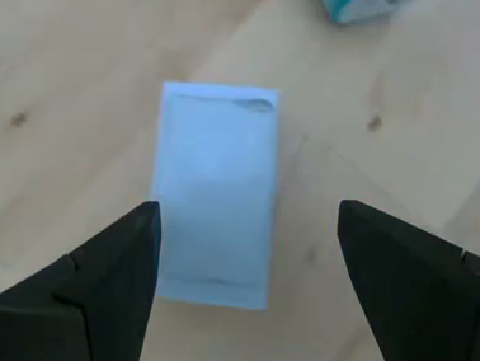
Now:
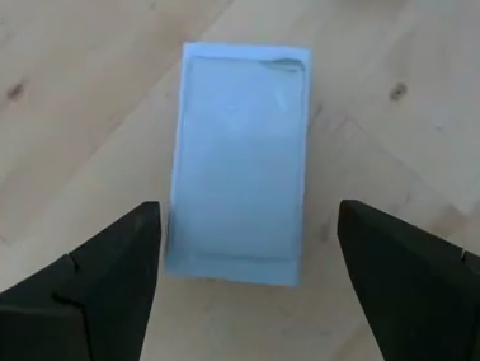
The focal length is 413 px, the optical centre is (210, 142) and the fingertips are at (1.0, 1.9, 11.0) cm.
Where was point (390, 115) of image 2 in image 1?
[368, 143]
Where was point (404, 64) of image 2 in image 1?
[379, 98]
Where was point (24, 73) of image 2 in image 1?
[27, 102]
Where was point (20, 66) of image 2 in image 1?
[23, 96]
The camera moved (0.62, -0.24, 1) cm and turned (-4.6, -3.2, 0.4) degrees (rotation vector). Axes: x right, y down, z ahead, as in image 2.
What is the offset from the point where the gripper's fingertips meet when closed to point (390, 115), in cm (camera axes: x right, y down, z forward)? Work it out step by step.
Match in image 1: (368, 143)
Lens distortion: small
Corrected for the turn = (368, 143) rotated by (4.6, 3.2, -0.4) degrees = (396, 108)
Shift in y = 108 - 115 = -7 px, too small to triangulate
Depth by eye ~ 13.6 cm
Right of the camera = (x - centre x) * depth / focal length = (390 - 210) * 13.6 / 413 = 5.9 cm
Down from the camera = (y - centre y) * depth / focal length = (115 - 142) * 13.6 / 413 = -0.9 cm
From the fingertips = (right, down, depth) - fingertips = (5.9, -0.9, 13.6) - (1.0, 1.9, 11.0) = (4.9, -2.8, 2.6) cm
Between the fingers? no
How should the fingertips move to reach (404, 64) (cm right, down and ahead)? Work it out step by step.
Match in image 1: (379, 98)
Lens distortion: small
Corrected for the turn = (379, 98) rotated by (4.6, 3.2, -0.4) degrees = (408, 61)
Shift in x = 408 - 404 = 4 px, too small to triangulate
Depth by eye ~ 13.8 cm
Right of the camera = (x - centre x) * depth / focal length = (404 - 210) * 13.8 / 413 = 6.5 cm
Down from the camera = (y - centre y) * depth / focal length = (64 - 142) * 13.8 / 413 = -2.6 cm
From the fingertips = (right, down, depth) - fingertips = (6.5, -2.6, 13.8) - (1.0, 1.9, 11.0) = (5.5, -4.5, 2.8) cm
Between the fingers? no
